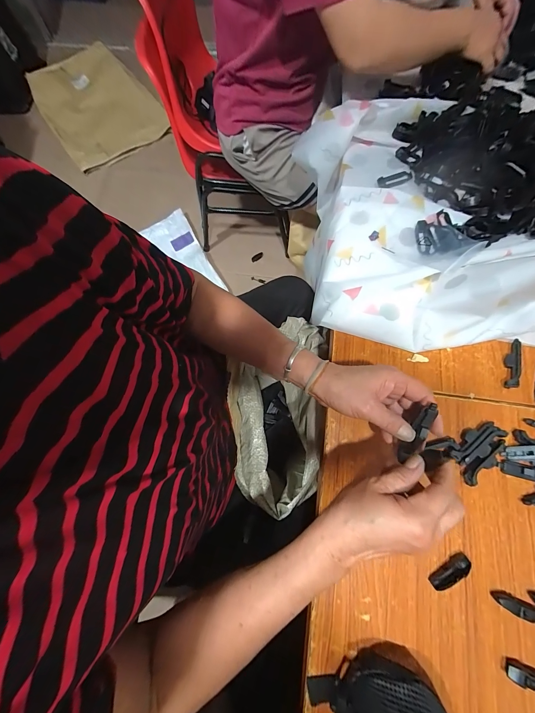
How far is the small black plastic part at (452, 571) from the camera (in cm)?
33.9
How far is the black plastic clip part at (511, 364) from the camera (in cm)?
40.4
